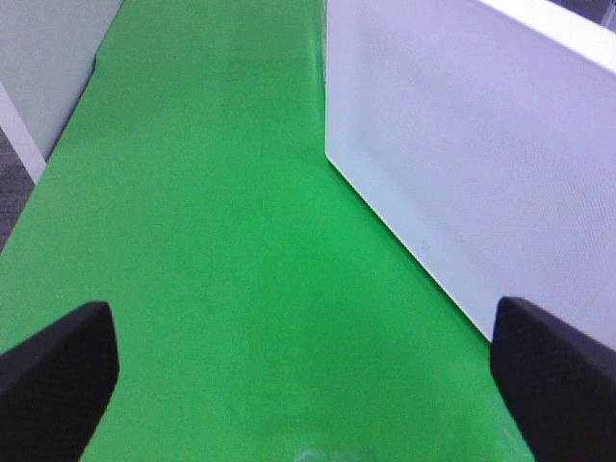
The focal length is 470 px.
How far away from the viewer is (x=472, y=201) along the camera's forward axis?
1.182 ft

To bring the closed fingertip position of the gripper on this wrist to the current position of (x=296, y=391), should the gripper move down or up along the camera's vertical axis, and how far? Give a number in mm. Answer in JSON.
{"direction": "down", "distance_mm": 114}

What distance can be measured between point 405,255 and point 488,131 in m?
0.184

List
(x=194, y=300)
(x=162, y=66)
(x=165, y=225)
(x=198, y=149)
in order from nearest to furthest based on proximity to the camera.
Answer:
(x=194, y=300) < (x=165, y=225) < (x=198, y=149) < (x=162, y=66)

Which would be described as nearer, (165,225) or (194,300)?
(194,300)

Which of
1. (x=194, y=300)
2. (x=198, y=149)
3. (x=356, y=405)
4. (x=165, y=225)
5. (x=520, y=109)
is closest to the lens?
(x=520, y=109)

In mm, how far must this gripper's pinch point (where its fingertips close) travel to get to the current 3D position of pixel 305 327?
311

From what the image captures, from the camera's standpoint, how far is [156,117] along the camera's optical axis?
0.656 meters

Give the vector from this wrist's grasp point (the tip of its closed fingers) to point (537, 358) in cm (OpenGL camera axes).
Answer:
(4.9, 0.0, 1.9)

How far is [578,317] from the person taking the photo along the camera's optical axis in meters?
0.307

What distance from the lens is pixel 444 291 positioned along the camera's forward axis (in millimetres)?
445

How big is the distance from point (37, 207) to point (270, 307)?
305 millimetres

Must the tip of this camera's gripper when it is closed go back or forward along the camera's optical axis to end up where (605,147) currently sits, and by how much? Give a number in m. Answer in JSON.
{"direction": "forward", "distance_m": 0.131}

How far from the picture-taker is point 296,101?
673mm

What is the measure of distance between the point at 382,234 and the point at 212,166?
0.226 meters

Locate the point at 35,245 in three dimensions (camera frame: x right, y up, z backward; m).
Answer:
(-0.283, -0.037, -0.501)

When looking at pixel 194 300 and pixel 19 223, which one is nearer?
pixel 194 300

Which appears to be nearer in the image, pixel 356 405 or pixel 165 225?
pixel 356 405

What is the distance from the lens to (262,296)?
0.447m

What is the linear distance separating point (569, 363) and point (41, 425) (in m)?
0.100

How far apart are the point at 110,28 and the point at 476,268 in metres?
0.774

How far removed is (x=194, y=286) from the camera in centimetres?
45.8

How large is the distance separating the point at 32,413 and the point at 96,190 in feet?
1.692

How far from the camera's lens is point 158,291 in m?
0.456

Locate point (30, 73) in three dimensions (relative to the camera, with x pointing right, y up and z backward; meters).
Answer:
(-0.355, 0.176, -0.617)

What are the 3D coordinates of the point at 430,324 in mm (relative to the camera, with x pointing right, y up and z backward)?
(110, -101, -421)

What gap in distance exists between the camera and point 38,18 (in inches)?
25.33
